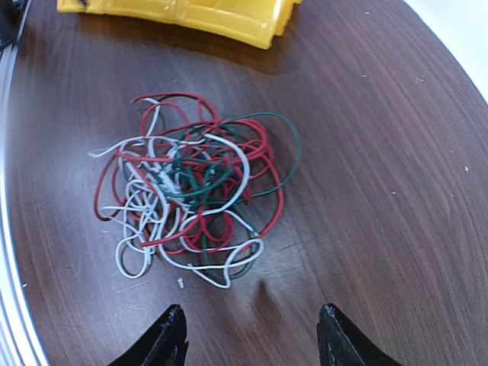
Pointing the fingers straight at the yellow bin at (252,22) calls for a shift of 0 inches to the right and 6 inches up.
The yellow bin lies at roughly 10 inches from the camera.
